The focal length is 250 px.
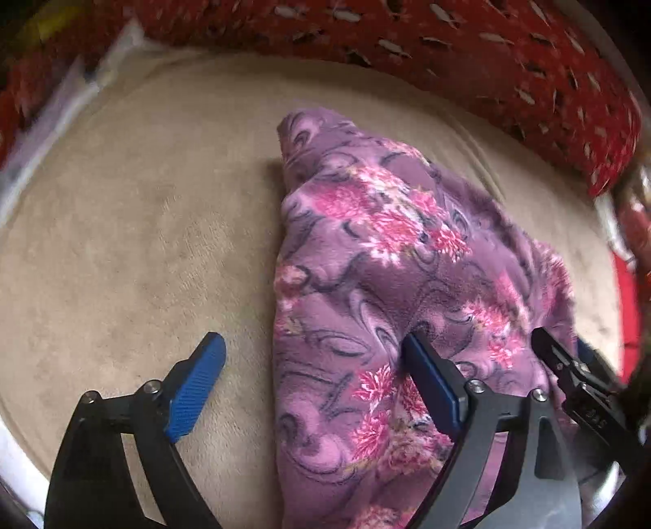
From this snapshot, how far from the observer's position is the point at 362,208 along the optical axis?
117 mm

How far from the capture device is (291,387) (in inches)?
3.78

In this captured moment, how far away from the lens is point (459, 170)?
8.60 inches

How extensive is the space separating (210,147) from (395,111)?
0.20 m

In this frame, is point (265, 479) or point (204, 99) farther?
point (204, 99)

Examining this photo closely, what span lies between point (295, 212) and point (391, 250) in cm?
4.9

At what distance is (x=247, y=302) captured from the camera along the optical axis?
15.2cm

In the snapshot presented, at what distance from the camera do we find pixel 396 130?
8.84 inches

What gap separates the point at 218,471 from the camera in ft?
0.38

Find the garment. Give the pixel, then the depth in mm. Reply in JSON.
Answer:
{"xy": [390, 260], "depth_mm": 107}

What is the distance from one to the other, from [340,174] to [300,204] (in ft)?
0.09

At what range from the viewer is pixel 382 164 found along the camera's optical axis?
131 millimetres

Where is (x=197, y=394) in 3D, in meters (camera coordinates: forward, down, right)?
(0.084, 0.052, -0.048)

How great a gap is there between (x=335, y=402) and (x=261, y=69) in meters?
0.36

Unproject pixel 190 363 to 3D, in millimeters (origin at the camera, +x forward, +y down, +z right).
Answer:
(88, 39, -52)

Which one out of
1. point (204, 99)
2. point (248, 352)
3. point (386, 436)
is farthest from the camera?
point (204, 99)

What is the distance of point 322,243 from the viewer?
108mm
